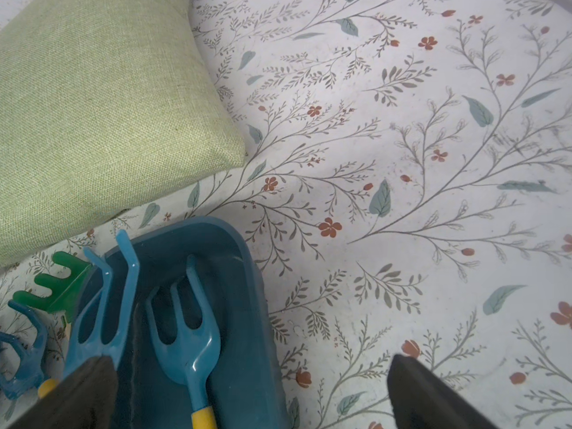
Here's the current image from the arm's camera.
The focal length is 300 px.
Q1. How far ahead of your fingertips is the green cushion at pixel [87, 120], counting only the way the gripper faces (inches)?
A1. 8.1

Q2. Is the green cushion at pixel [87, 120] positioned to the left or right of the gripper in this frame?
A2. left

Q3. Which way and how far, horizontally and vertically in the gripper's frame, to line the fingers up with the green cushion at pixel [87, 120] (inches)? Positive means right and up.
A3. [-5.8, 1.3]

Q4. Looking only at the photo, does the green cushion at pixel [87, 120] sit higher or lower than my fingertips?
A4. higher

